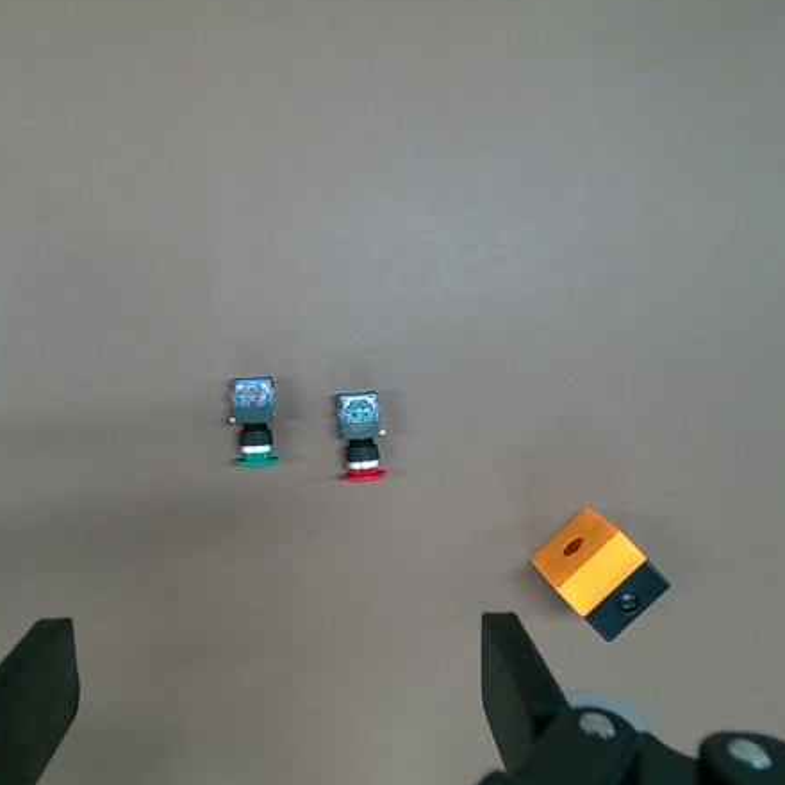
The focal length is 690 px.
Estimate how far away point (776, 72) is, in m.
0.596
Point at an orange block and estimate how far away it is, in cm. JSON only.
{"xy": [589, 559], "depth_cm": 56.3}
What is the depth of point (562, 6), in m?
0.591
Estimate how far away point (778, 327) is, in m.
0.618
